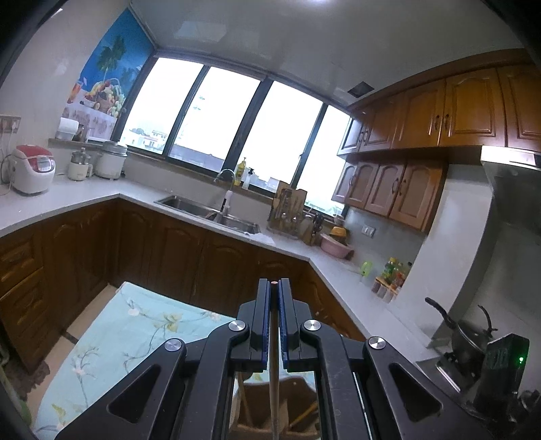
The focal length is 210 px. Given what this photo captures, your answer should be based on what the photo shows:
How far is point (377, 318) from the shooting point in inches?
31.27

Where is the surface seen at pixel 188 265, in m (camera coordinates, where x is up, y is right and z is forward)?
(-0.232, -0.581, 1.320)

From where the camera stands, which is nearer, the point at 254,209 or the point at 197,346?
the point at 197,346

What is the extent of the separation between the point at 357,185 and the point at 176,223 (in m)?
1.430

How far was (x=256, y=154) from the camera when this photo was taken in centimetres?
194.8

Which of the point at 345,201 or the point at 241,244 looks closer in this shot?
the point at 241,244

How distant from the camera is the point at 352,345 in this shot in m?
0.071

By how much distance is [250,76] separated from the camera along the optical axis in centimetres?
168.7

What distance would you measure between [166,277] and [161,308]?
3.162 feet

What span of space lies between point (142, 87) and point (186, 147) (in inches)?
37.54

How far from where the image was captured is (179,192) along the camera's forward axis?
1735 mm

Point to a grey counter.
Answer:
[84, 199]

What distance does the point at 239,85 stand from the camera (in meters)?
1.734

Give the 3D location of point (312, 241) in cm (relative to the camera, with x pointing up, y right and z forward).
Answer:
(-9.2, 34.4, 185.9)

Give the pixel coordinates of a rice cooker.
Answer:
(33,169)

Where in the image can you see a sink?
(210,211)

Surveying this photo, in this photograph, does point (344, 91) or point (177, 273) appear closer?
point (177, 273)

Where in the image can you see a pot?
(466,338)

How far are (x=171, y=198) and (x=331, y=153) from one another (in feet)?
5.410

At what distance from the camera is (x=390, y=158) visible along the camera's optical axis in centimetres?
127.9

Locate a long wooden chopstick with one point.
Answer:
(274,378)

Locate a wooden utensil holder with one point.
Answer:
(297,392)

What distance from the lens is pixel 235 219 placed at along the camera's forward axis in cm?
169.6
